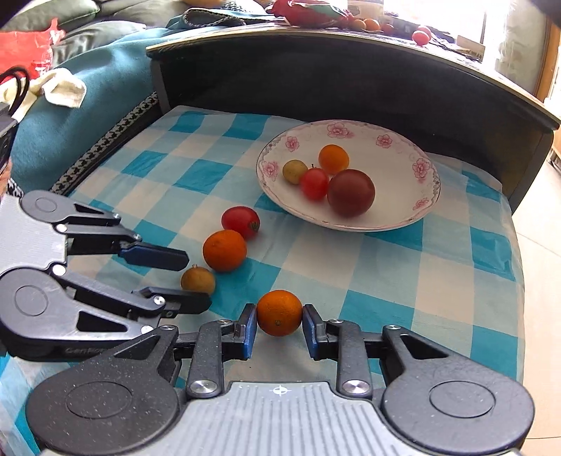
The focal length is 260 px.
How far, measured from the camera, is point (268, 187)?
0.226 metres

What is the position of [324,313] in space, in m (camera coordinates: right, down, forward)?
(0.031, 0.047, 0.180)

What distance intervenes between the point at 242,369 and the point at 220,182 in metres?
0.199

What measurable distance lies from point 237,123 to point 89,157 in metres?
0.250

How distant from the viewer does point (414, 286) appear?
185mm

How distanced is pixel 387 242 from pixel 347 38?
0.229 metres

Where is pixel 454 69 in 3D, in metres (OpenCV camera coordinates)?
(0.186, -0.191, 0.182)

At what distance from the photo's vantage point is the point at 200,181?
0.929 feet

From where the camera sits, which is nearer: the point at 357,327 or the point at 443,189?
the point at 357,327

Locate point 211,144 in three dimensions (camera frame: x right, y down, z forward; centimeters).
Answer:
(-9.6, -14.2, 33.0)

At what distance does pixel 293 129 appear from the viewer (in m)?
0.278

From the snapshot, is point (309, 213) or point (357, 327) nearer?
point (357, 327)

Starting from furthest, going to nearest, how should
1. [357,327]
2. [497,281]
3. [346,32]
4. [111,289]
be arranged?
[346,32] → [497,281] → [111,289] → [357,327]

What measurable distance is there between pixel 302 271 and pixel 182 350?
13.1 cm

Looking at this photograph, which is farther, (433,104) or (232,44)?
(232,44)

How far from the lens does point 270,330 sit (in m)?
0.136

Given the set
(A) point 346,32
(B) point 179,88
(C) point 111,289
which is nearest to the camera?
(C) point 111,289

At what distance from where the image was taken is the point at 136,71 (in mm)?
332

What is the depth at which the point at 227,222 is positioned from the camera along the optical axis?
0.216 meters

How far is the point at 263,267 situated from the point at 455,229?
7.42 inches

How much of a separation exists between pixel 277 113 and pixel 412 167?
0.209 meters

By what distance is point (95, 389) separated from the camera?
0.043 meters

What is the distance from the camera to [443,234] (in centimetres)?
21.2
